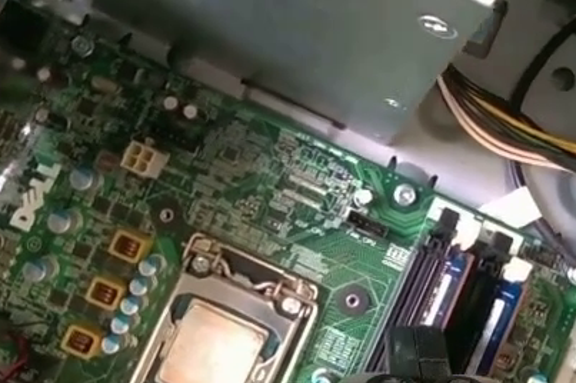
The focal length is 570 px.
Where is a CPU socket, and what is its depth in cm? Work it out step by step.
Location: (235, 325)
Endpoints: (159, 319), (289, 377)
Size in pixels = √((289 − 159)² + (377 − 319)²) = 142 px
Actual size ≈ 5.0 cm
Depth = focal length × actual size ÷ size in pixels = 570 × 5.0 ÷ 142 = 20.1 cm
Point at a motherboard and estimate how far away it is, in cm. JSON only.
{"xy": [143, 253], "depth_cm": 20.1}
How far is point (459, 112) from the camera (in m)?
0.205
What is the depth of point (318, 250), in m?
0.208
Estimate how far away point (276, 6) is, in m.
0.110
